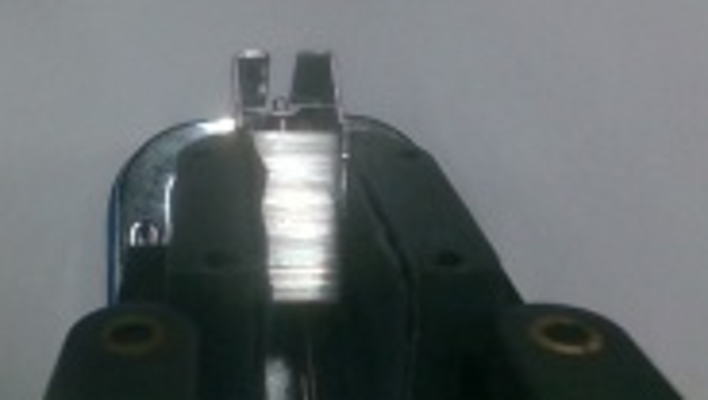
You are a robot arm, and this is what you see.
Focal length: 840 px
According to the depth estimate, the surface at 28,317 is 13.9 cm from the camera.
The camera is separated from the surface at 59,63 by 16.3 cm.
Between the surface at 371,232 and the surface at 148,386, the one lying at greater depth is the surface at 371,232.
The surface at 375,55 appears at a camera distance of 17.3 cm.
